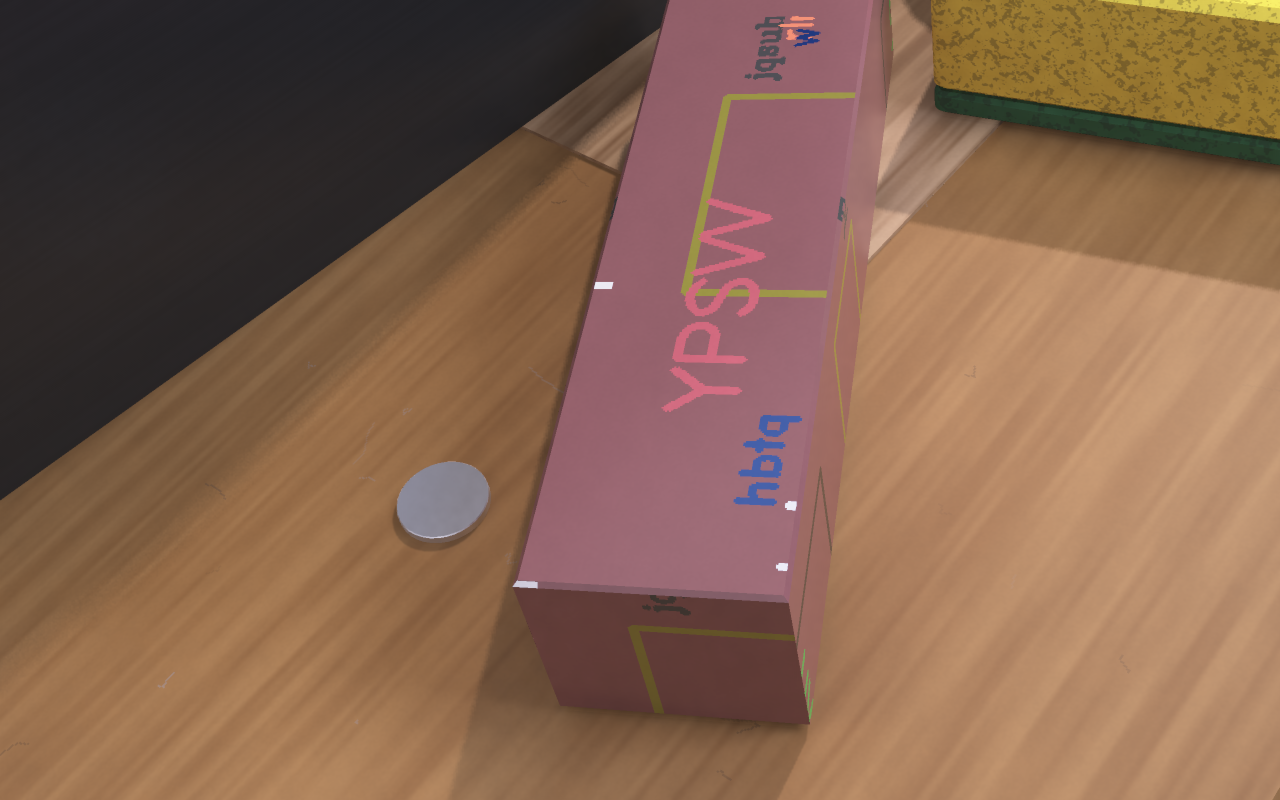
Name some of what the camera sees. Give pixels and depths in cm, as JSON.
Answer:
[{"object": "box", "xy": [715, 371], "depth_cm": 28.2}]

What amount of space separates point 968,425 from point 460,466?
99 mm

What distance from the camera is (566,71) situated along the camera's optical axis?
1.296 ft

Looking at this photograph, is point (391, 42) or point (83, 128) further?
point (391, 42)

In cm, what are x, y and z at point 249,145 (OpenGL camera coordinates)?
(-8.1, 5.3, -34.2)

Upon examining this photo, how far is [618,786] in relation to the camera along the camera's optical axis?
0.279 metres

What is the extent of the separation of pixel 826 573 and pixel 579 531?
0.173 feet

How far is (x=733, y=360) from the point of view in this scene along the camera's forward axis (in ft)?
0.928

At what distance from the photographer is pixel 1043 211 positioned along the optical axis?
0.349 m

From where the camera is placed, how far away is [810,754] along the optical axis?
0.909 feet

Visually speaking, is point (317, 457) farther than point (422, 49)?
No

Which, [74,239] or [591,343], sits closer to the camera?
[591,343]

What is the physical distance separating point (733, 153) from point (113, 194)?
122mm

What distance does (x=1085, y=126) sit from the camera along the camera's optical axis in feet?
1.173

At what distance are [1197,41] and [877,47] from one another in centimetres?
6.5

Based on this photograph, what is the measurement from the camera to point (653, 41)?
40.7 centimetres

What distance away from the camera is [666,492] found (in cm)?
26.7

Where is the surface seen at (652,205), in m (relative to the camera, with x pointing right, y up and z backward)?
(0.002, 0.037, -0.311)
